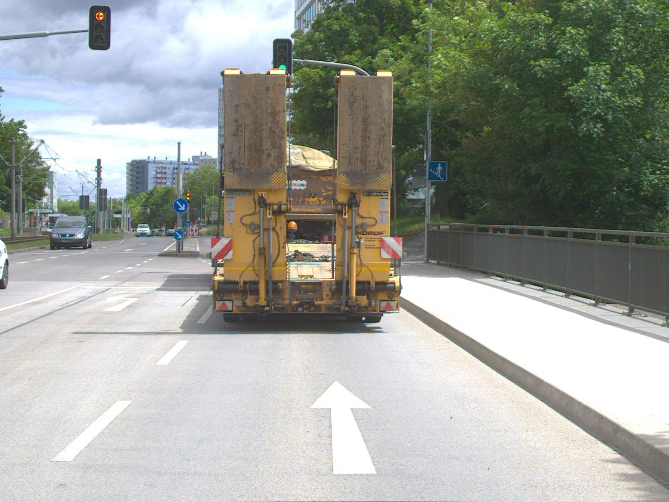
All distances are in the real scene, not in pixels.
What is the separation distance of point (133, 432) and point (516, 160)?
92.9 feet

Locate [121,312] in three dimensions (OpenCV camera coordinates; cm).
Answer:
(-343, 99, 2312)

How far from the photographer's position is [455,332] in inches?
761

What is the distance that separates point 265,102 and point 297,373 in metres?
5.17

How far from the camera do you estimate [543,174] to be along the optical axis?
122 ft

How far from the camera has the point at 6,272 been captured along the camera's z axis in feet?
94.0

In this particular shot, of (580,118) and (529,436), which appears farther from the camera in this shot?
(580,118)

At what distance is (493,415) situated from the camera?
37.3ft

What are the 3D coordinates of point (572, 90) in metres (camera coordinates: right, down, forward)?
(5.82, -3.90, 35.01)

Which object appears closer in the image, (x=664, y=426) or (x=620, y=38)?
(x=664, y=426)

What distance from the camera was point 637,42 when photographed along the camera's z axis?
34.3m

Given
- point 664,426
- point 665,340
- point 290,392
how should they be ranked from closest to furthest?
point 664,426 → point 290,392 → point 665,340

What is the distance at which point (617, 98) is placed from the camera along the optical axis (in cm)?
3336

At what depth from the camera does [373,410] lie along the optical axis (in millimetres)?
11627

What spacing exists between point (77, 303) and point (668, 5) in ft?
60.5

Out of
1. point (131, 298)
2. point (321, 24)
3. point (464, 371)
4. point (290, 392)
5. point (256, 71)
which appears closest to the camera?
point (290, 392)

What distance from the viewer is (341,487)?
830 cm

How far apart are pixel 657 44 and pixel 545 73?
500 centimetres

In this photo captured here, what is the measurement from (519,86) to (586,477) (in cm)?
2627

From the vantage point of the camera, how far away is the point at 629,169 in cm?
3515

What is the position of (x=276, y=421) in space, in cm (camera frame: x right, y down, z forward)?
(-44, 129, 1095)

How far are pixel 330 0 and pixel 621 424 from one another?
47.1 meters

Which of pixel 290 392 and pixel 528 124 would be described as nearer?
pixel 290 392
